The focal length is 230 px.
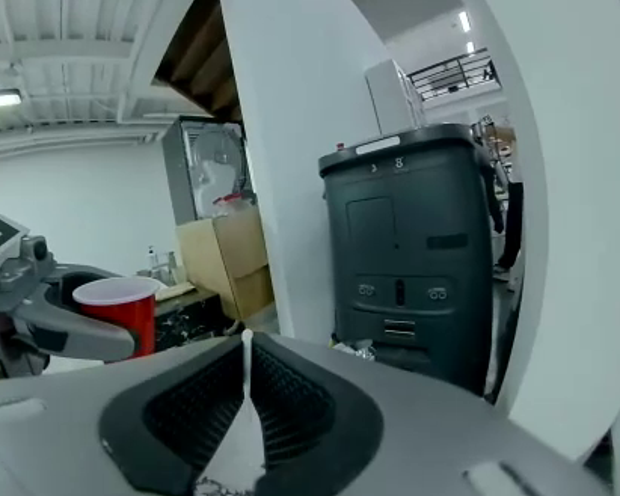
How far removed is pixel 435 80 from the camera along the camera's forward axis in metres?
3.875

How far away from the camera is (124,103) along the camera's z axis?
1.614m

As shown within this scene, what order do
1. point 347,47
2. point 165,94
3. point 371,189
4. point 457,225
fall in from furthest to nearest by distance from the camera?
point 165,94 > point 347,47 > point 371,189 > point 457,225

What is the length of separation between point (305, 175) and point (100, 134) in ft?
9.547

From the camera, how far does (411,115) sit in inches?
65.31

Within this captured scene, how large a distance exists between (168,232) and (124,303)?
11.227 feet

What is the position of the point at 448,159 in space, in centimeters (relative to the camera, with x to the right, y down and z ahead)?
(40.3, -23.9, 60.4)

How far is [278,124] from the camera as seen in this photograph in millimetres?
898

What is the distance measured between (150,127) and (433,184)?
3.282 metres

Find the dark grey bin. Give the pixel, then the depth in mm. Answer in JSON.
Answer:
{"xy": [412, 249], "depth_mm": 708}

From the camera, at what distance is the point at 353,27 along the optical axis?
1.734 m

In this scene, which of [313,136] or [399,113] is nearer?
[313,136]

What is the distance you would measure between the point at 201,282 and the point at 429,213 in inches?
39.05

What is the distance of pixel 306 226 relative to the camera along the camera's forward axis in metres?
1.037

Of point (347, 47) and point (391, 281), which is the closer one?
point (391, 281)

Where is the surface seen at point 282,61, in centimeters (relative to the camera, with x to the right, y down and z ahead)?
(-9.1, -92.6, 92.8)

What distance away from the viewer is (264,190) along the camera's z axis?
88.9 cm

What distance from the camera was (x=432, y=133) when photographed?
1.899ft
